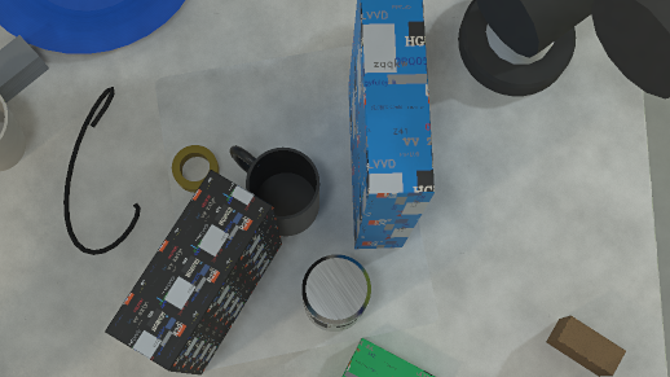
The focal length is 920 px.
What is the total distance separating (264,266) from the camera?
0.967m

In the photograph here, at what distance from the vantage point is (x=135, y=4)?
1.052 m

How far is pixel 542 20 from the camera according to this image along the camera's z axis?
2.801ft

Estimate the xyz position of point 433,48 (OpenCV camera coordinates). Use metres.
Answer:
(0.115, -0.162, 1.056)

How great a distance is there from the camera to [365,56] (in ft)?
2.442

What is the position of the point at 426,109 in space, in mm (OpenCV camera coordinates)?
(74, -64, 736)

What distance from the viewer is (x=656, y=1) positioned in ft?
2.151

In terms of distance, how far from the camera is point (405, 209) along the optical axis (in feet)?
2.579

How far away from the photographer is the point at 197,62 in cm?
104.7

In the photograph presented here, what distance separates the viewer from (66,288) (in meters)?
0.991

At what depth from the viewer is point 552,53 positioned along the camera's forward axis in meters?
1.020
